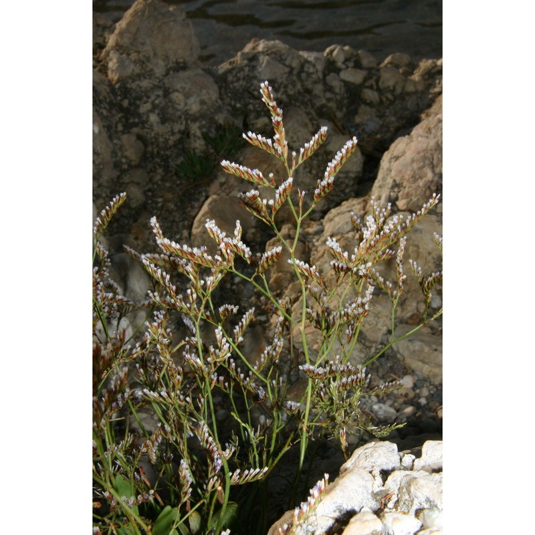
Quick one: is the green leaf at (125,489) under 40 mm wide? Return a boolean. True
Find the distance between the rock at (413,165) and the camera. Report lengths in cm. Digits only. 137
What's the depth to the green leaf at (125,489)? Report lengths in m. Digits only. 1.04
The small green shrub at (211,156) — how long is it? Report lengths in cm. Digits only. 13
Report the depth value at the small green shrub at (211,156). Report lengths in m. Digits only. 1.49
